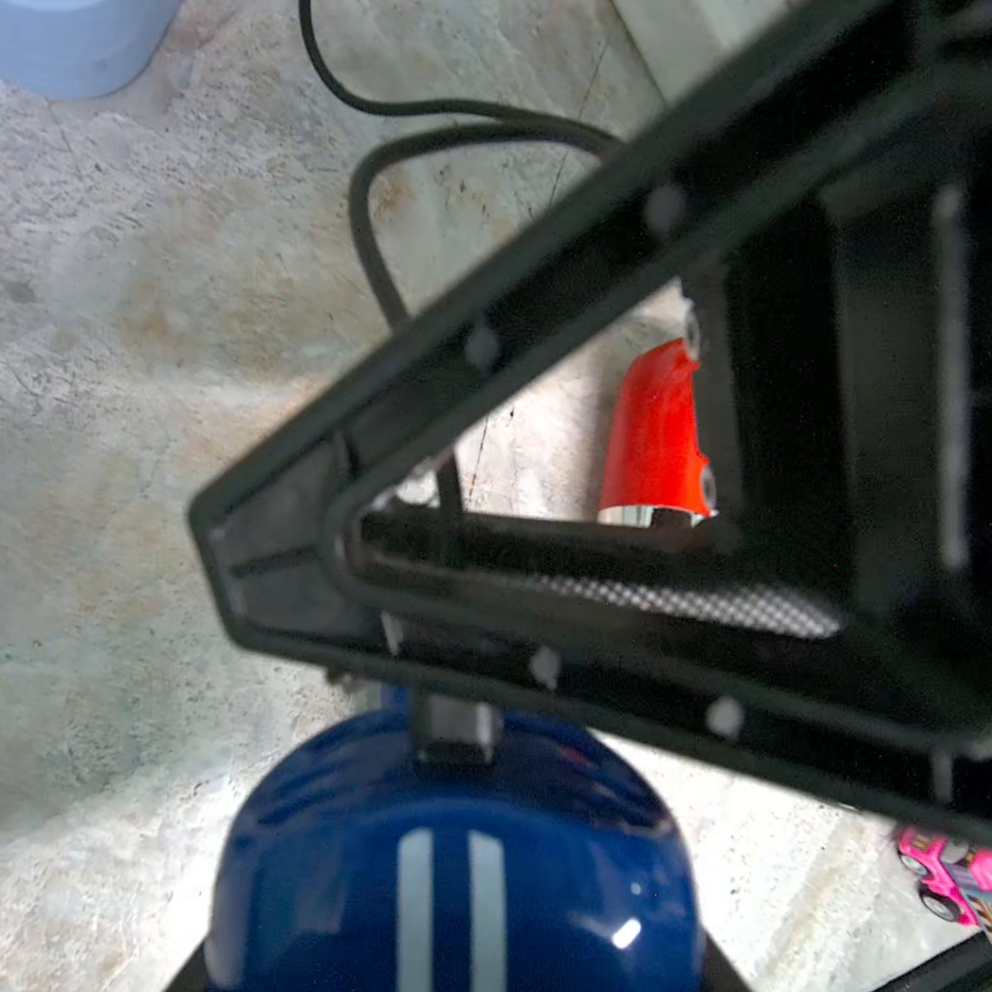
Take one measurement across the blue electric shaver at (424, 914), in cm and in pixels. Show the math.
Real size ≈ 5.4 cm
Endpoints: (211, 914), (697, 914)
Size in the image = 697 − 211 = 486 px
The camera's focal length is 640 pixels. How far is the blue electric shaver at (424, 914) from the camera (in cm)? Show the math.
Depth = focal length × real size ÷ size in the image = 640 × 5.4 ÷ 486 = 7.1 cm
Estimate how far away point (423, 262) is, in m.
0.187
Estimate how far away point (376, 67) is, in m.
0.183
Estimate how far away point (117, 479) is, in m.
0.157
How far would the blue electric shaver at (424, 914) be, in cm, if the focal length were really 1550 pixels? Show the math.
Depth = focal length × real size ÷ size in the image = 1550 × 5.4 ÷ 486 = 17.2 cm
